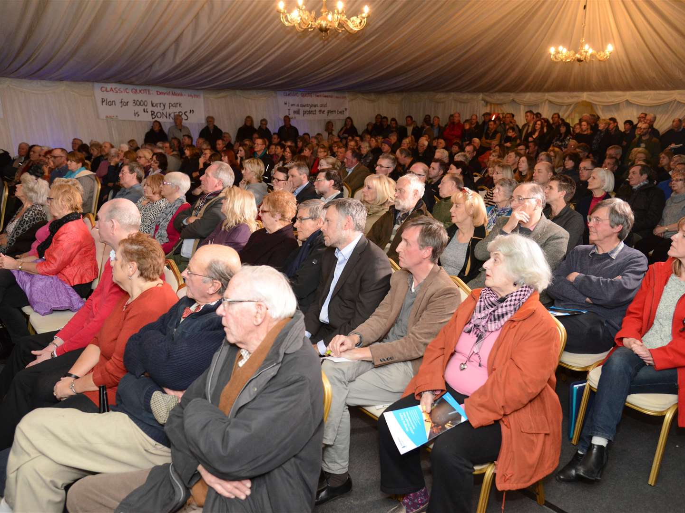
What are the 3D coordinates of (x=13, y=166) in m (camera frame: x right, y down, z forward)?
(-5.39, -1.47, 9.41)

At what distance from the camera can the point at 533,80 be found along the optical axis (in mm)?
13412

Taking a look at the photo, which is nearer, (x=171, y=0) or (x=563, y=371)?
(x=563, y=371)

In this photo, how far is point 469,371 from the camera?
2.35m

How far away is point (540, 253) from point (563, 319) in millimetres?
730

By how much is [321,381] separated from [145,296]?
43.0 inches

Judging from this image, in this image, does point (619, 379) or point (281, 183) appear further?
point (281, 183)

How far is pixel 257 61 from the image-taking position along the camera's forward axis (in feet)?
34.9

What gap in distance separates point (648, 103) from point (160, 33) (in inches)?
403

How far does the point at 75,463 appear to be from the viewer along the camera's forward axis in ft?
6.54

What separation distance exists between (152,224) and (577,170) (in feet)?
17.5

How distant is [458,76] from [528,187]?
10545 millimetres

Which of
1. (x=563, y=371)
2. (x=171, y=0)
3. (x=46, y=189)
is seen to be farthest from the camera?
(x=171, y=0)

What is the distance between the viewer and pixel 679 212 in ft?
17.0

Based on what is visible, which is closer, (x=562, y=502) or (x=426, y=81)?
(x=562, y=502)

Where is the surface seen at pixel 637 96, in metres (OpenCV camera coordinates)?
(6.57, -3.57, 12.69)

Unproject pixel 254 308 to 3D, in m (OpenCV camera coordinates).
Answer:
(-0.28, 0.17, 1.84)

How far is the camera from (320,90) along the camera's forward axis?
46.4 ft

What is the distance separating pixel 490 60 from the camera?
1216cm

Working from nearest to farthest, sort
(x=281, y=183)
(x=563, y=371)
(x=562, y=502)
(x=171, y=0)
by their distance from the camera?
1. (x=562, y=502)
2. (x=563, y=371)
3. (x=281, y=183)
4. (x=171, y=0)

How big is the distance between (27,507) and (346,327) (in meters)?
1.54

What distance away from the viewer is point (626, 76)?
39.3ft

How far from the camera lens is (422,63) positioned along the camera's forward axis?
12.1m
